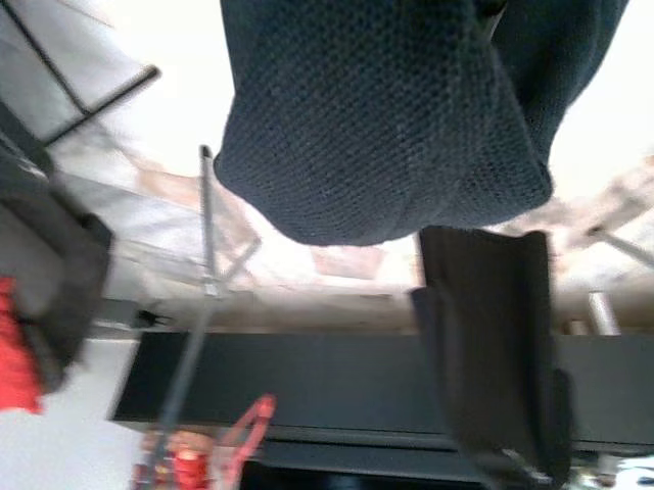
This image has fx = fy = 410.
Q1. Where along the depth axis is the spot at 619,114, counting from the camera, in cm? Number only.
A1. 91

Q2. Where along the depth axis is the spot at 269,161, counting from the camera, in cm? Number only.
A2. 9

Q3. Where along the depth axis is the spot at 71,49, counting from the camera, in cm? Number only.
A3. 89

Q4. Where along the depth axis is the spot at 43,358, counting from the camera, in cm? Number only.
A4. 110

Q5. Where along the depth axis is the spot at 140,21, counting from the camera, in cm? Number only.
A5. 83

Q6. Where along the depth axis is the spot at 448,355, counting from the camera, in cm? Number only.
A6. 61

